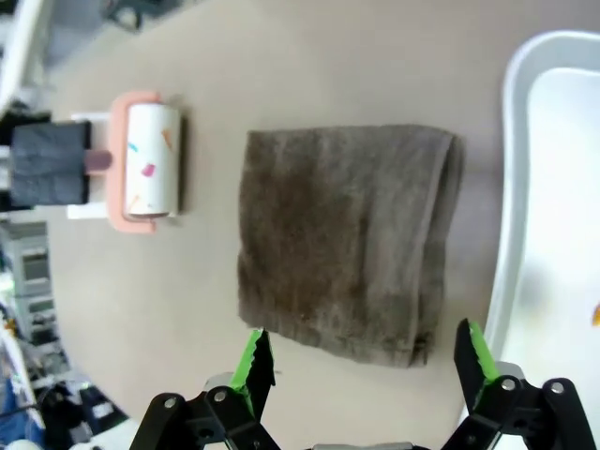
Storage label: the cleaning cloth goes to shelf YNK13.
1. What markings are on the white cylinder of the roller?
It has a few small coloured marks, including pink and orange ones.
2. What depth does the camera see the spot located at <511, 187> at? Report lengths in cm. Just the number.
15.5
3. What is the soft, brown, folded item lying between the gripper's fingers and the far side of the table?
A folded towel
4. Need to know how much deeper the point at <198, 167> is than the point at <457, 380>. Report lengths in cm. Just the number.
11.1
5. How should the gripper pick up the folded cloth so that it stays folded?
Grip all of its layers together at one edge and lift it slowly.
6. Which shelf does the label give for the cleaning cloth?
Shelf YNK13
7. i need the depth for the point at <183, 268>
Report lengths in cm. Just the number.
33.3
